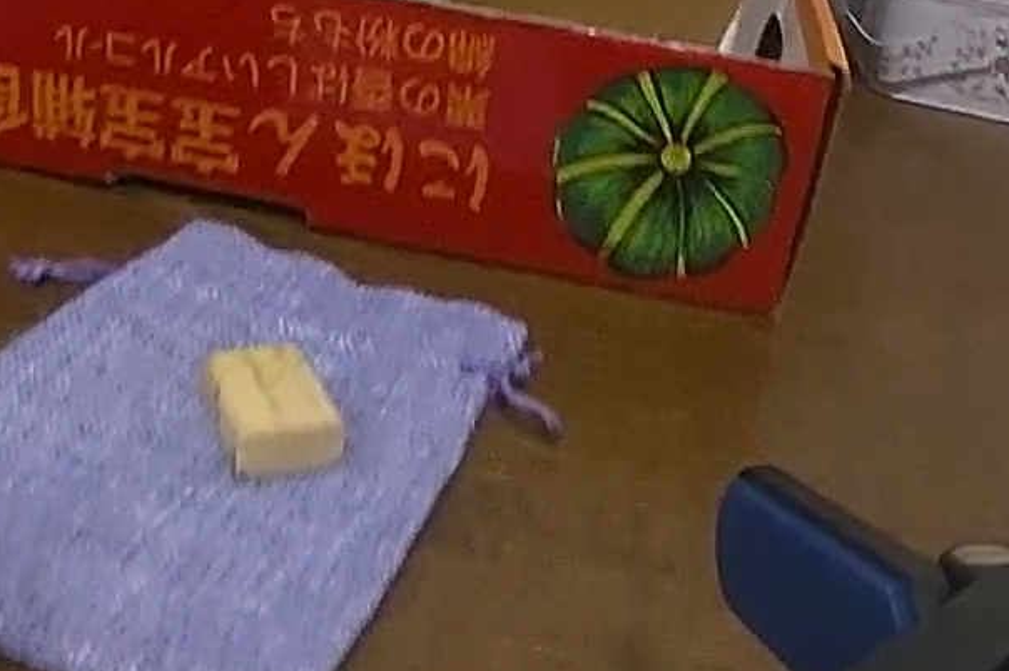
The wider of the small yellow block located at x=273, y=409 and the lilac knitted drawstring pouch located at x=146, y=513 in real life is the lilac knitted drawstring pouch.
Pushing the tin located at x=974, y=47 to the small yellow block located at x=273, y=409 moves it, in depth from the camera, closer
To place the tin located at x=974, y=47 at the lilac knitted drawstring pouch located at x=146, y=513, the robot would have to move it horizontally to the left in the image.
